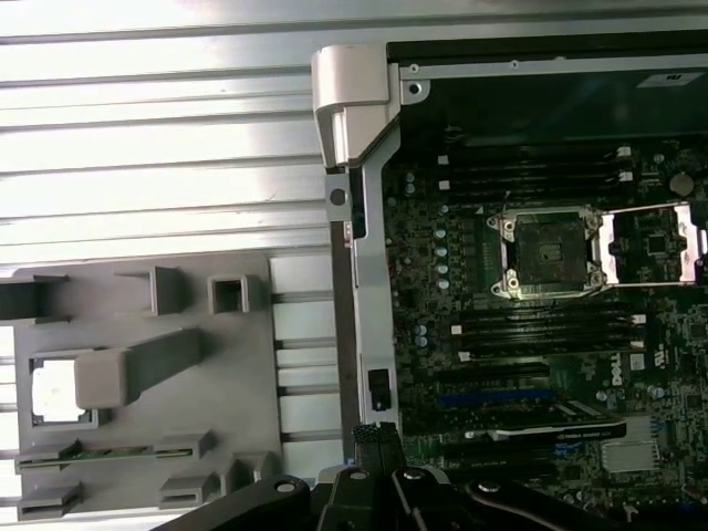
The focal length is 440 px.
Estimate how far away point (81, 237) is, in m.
0.378
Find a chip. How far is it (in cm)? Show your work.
Position in the image: (54, 393)
Opposite edges: (56, 360), (59, 422)
Size in the image = √((59 - 56)² + (422 - 360)²) = 62 px
Actual size ≈ 5.1 cm
Distance from the camera = focal length · actual size / size in the image = 440 · 5.1 / 62 = 36.2 cm
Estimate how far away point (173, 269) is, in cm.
36.5
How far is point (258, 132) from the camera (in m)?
0.383
